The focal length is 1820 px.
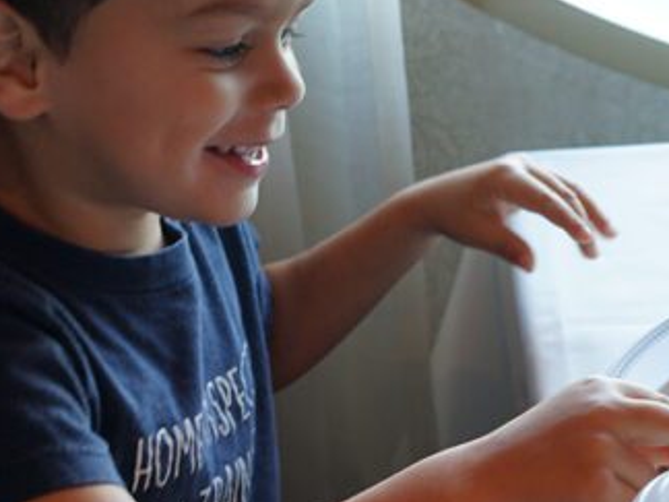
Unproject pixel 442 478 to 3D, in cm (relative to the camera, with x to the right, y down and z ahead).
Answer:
(5, 11, 85)

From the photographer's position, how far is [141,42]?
94cm

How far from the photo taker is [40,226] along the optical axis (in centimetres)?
103

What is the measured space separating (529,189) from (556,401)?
1.06ft

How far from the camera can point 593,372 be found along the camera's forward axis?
3.52ft

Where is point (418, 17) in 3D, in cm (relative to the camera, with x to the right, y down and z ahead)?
(8, -21, 164)

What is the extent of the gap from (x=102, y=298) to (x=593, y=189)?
0.43 metres

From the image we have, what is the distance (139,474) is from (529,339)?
0.87 feet

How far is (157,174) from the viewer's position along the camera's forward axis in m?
0.97

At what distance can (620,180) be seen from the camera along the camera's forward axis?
130cm

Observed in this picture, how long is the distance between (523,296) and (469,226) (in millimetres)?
58

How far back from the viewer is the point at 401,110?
148 centimetres

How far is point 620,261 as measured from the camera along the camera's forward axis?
120 centimetres

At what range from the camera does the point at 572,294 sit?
1.16m

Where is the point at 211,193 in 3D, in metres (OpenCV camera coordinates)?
(-0.06, -0.03, 0.99)

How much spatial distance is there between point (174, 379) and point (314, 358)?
22cm

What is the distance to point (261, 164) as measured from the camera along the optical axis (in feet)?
3.33

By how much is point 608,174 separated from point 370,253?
0.21 metres
